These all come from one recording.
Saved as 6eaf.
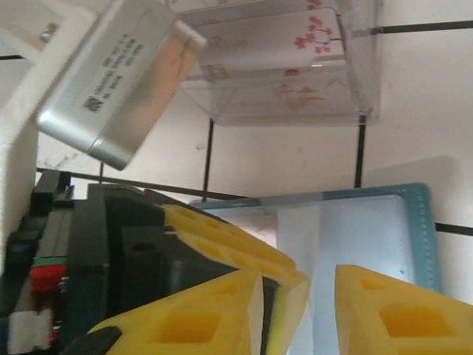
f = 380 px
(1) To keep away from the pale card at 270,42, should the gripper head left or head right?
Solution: right
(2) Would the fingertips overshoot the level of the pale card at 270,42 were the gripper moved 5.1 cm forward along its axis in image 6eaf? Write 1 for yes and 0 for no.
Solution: 0
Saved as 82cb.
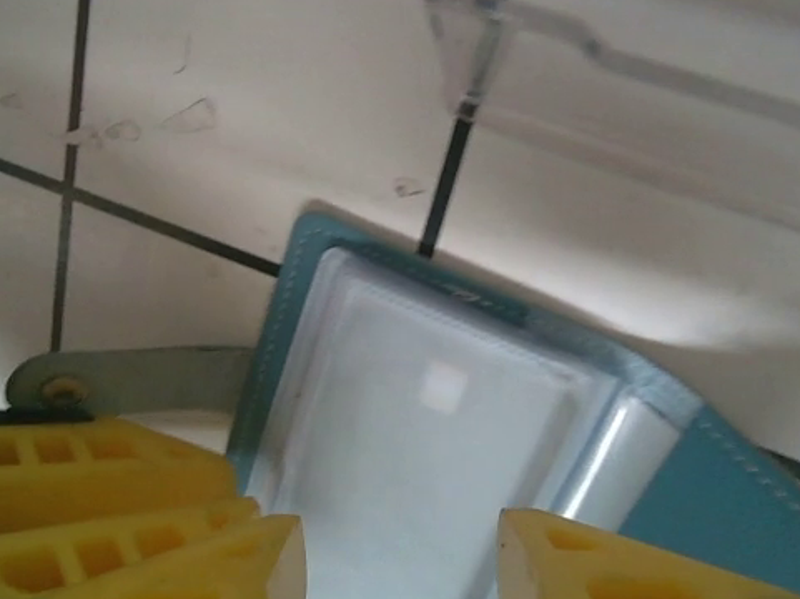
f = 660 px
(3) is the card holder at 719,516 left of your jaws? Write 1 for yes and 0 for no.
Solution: 0
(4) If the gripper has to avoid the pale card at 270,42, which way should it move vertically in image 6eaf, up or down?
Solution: down
